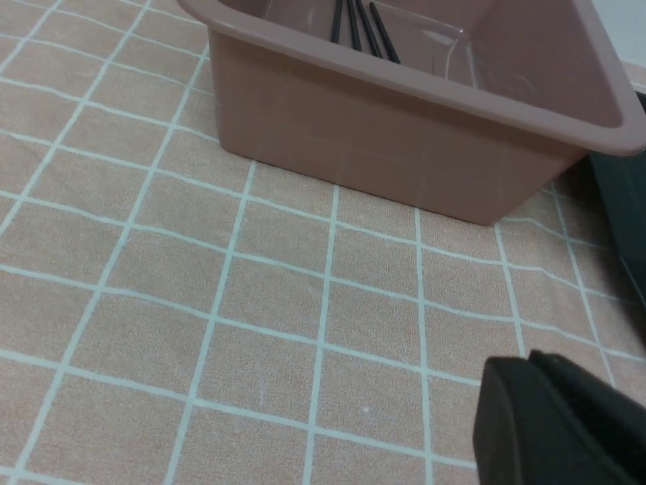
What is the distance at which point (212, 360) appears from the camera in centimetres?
23.4

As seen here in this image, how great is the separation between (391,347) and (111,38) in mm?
248

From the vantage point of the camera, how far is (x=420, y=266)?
306 mm

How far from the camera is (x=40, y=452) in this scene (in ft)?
0.631

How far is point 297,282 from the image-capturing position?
0.275 meters

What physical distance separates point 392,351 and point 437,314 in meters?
0.036

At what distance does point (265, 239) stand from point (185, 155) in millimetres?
66

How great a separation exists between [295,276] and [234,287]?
3.0 cm

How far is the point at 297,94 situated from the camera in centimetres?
27.5

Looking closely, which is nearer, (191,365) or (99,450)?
(99,450)

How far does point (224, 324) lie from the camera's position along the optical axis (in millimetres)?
247

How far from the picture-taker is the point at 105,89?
0.326 m

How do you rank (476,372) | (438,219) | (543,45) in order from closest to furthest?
(476,372), (438,219), (543,45)

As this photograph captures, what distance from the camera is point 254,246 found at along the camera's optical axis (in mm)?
282

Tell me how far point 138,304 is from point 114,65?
16.8 centimetres

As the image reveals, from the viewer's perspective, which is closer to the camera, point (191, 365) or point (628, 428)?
point (628, 428)

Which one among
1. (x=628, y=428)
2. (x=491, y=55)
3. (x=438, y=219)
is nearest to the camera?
(x=628, y=428)

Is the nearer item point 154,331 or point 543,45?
point 154,331

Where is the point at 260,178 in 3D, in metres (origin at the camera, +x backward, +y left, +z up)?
(-0.315, 0.033, 0.034)

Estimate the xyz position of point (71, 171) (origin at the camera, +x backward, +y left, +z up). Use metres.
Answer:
(-0.279, 0.117, 0.033)

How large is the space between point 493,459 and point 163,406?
140 millimetres

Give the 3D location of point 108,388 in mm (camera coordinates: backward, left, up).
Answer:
(-214, 77, -52)

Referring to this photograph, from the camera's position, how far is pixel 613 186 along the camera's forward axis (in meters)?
0.355
